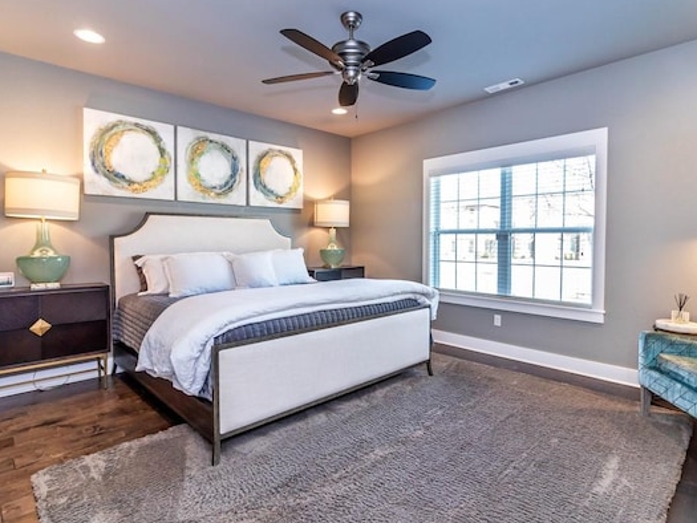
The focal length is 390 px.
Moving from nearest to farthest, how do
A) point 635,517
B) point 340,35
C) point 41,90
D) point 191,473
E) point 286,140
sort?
point 635,517, point 191,473, point 340,35, point 41,90, point 286,140

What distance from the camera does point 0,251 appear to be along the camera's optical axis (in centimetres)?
320

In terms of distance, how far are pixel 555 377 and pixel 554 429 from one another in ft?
3.52

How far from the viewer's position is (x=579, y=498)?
1.81m

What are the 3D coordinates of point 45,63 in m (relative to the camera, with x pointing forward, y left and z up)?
(3.30, 2.54, 1.68)

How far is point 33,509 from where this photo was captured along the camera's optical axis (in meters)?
1.83

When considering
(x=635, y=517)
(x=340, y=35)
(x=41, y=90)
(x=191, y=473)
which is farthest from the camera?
(x=41, y=90)

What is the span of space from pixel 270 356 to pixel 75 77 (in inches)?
123

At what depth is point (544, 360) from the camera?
147 inches

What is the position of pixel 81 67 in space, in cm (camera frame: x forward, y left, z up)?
(337, 230, 168)

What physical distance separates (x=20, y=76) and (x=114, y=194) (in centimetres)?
111

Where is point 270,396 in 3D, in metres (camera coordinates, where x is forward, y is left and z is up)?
(2.36, 0.47, -0.81)

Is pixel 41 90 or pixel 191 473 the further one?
pixel 41 90

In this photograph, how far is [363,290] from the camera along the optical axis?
9.88ft

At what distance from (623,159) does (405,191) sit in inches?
93.3

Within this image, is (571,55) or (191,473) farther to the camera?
(571,55)

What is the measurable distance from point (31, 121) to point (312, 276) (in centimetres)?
294

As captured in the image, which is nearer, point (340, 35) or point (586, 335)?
point (340, 35)

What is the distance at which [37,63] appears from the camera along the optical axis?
327cm

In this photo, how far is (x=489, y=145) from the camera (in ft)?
13.3

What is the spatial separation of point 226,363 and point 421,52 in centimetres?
265

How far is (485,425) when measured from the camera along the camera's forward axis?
254 cm

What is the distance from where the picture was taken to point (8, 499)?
190 centimetres
